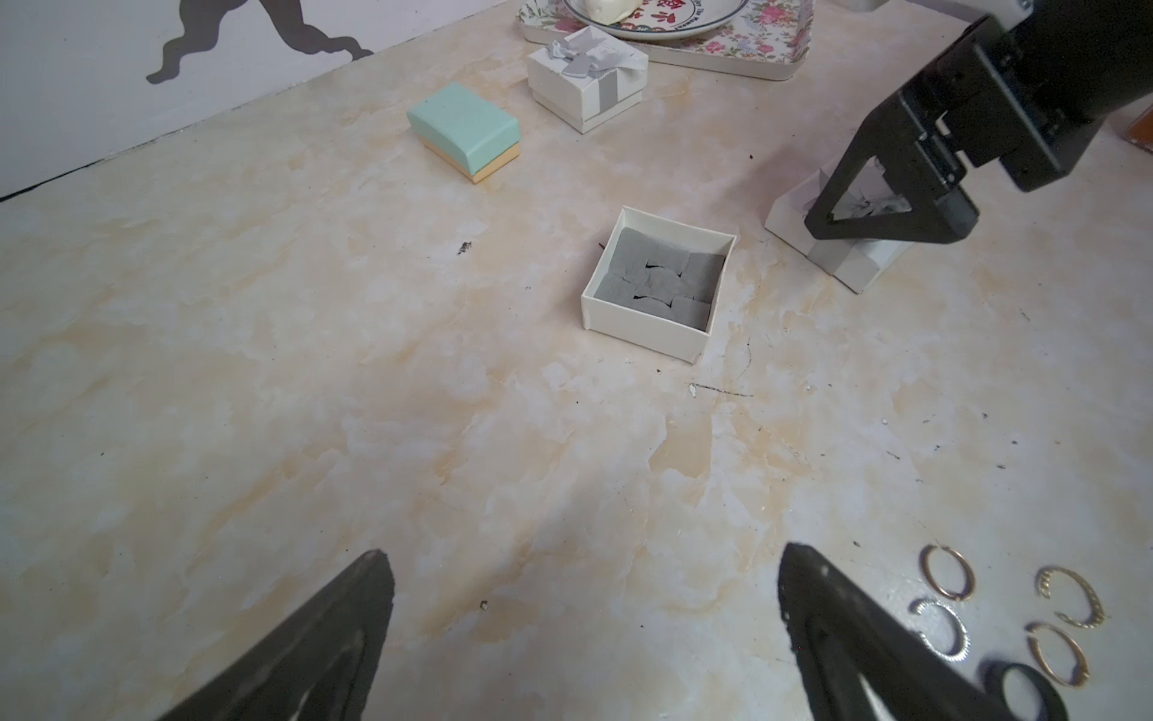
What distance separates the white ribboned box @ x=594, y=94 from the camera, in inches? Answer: 13.0 inches.
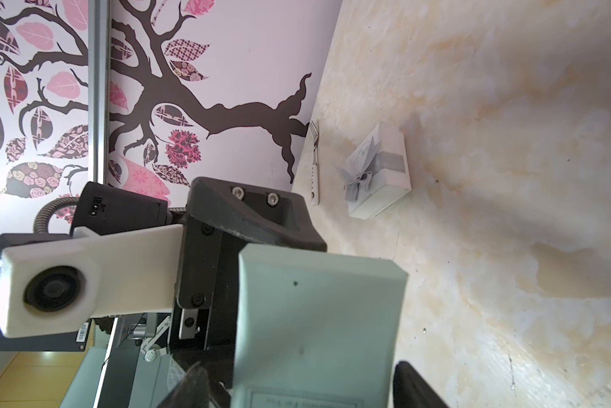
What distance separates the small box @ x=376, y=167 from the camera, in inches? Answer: 11.4 inches.
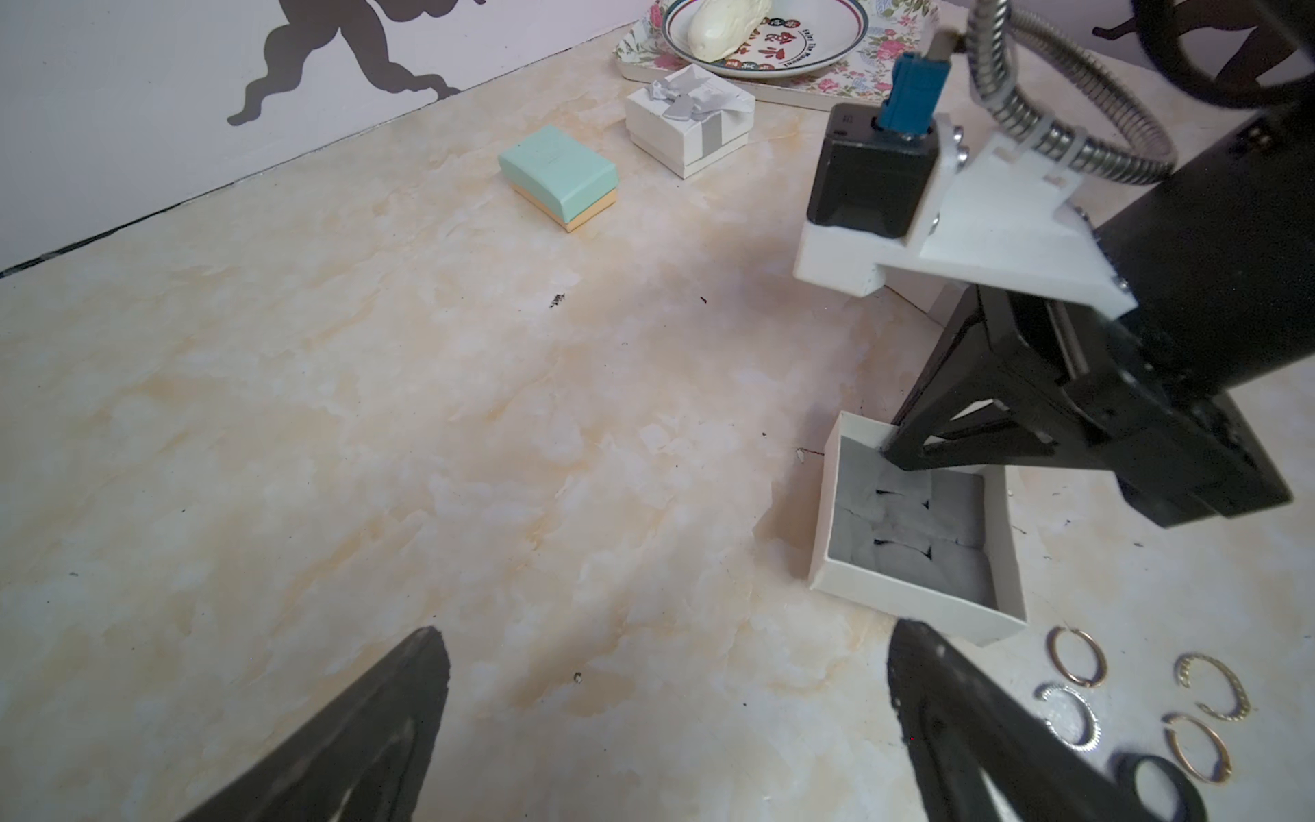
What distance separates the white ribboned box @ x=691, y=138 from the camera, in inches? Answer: 13.7 inches.
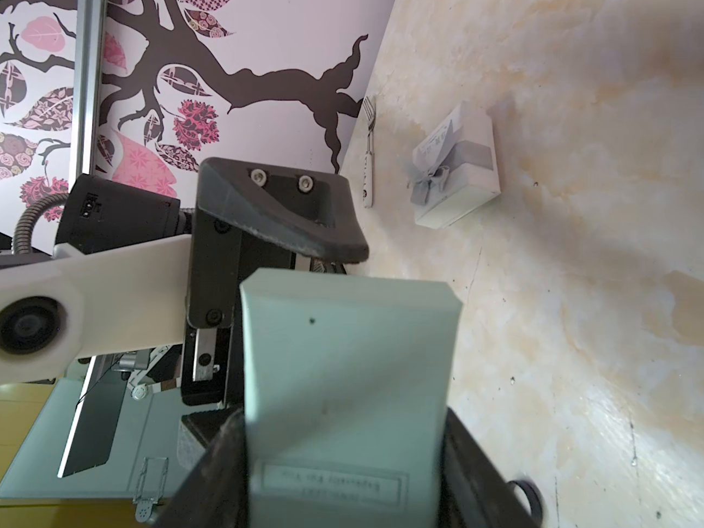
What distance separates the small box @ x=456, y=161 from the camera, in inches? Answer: 11.2 inches.
